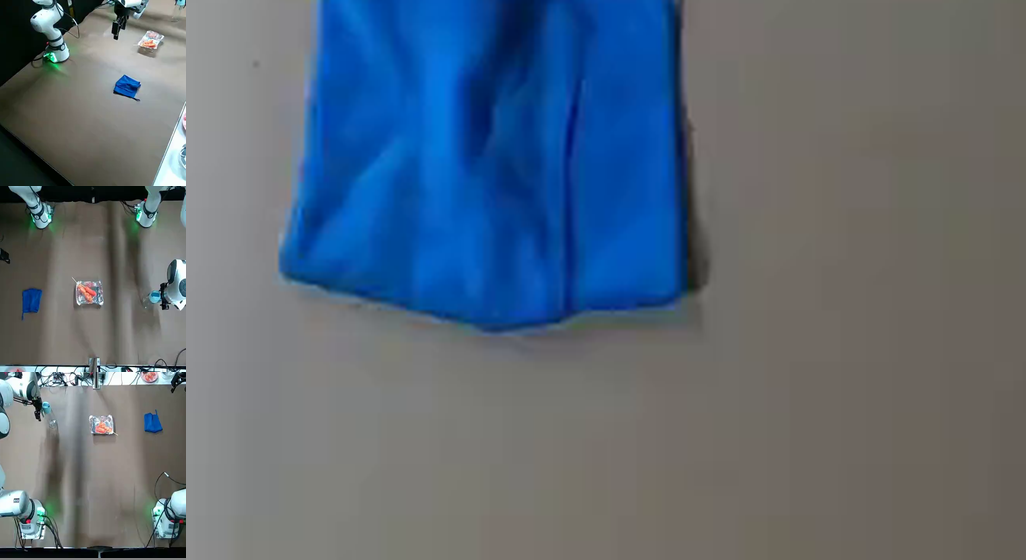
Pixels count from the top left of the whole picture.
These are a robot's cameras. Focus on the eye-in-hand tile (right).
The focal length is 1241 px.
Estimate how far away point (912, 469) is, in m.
0.539
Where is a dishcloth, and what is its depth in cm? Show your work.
Location: (488, 122)
Opposite edges: (308, 86), (681, 78)
Size in pixels = sqrt((681 - 308)^2 + (86 - 78)^2) = 373 px
Real size ≈ 15.2 cm
Distance from the camera = focal length * real size / size in pixels = 1241 * 15.2 / 373 = 50.6 cm
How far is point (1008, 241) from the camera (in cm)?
52.0
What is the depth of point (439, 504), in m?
0.543
